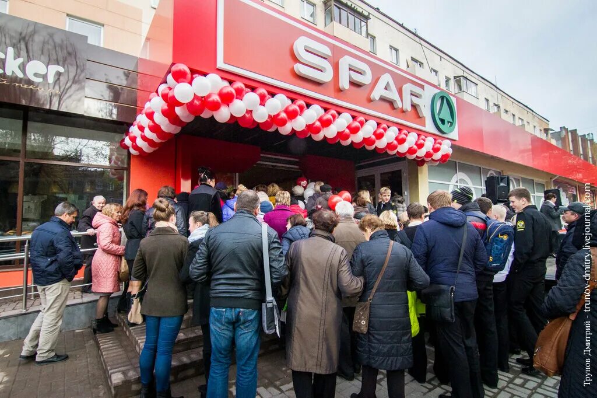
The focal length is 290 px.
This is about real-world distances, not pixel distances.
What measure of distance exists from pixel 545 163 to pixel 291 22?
42.7 ft

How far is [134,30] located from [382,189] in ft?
24.4

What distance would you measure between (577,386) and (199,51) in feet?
16.5

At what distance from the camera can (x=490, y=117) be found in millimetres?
9367

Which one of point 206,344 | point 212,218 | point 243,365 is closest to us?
point 243,365

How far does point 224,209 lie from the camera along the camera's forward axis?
4.42 meters

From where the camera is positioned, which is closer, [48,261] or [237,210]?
[237,210]

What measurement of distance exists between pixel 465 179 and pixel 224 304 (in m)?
9.78

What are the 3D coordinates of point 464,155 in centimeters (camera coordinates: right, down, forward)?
(553, -145, 968)

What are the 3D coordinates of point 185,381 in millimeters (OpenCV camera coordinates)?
(-1229, 1991, 3164)

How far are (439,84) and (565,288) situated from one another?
2138cm

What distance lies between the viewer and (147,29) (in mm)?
7711

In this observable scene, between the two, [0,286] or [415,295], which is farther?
[0,286]

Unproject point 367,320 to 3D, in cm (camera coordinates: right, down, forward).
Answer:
(58, 102, 245)

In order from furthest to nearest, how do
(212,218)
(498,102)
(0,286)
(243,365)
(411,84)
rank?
1. (498,102)
2. (411,84)
3. (0,286)
4. (212,218)
5. (243,365)

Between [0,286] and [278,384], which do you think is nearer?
[278,384]

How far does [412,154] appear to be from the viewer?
6707 mm

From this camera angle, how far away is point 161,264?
2730 millimetres

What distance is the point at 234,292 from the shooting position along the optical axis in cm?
236

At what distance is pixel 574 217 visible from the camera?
345 cm

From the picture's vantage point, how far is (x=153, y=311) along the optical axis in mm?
2650

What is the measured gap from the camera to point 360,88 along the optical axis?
602 cm

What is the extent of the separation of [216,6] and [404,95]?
4.51 metres
